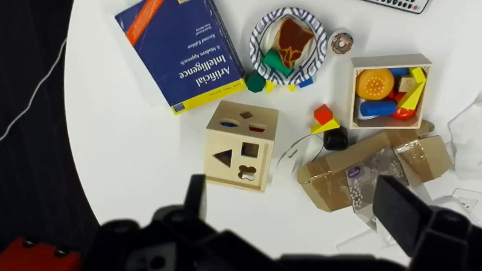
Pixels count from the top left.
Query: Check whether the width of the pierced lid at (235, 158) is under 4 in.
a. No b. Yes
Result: a
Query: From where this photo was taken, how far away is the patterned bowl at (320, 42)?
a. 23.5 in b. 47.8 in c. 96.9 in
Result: a
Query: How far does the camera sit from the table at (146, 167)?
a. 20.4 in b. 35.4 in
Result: b
